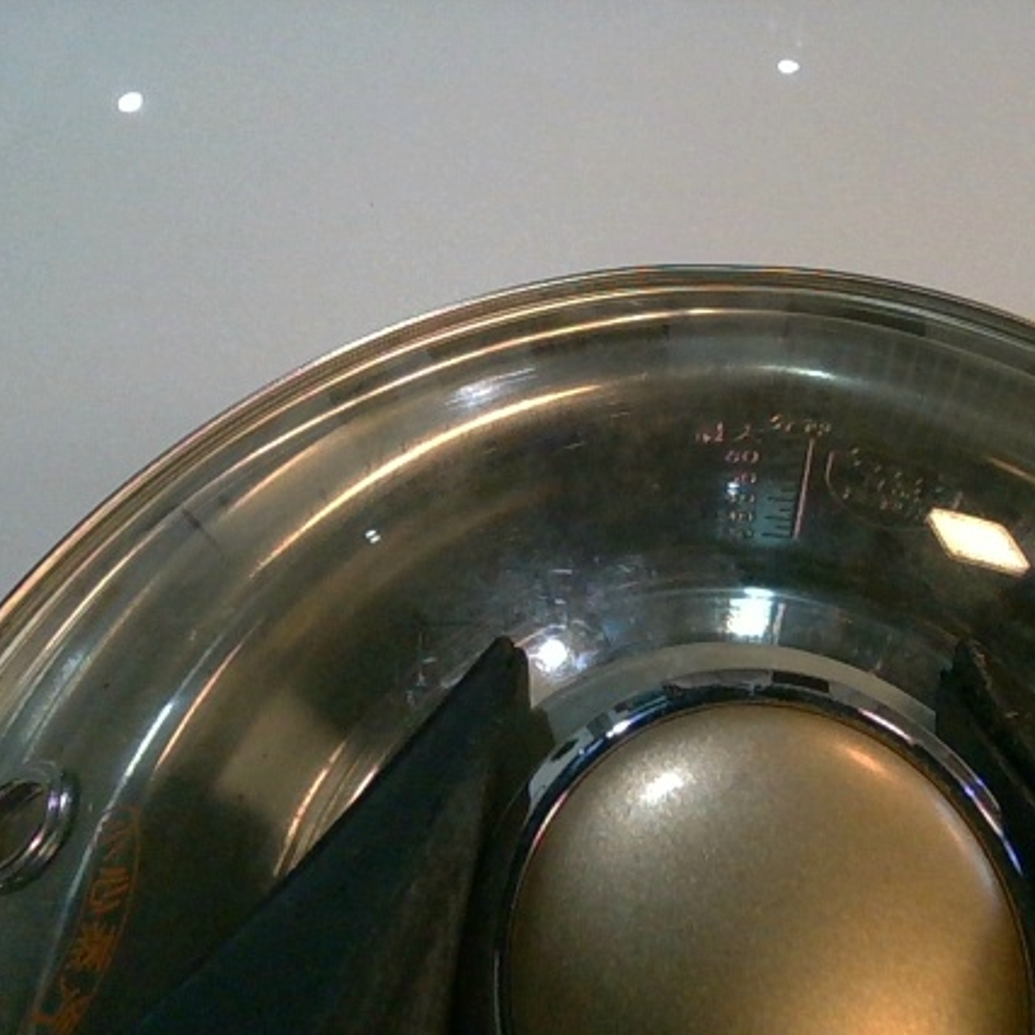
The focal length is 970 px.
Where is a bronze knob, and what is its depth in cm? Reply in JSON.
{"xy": [769, 893], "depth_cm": 7.9}
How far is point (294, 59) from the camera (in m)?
0.49
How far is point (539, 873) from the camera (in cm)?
7.9
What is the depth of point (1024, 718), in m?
0.08
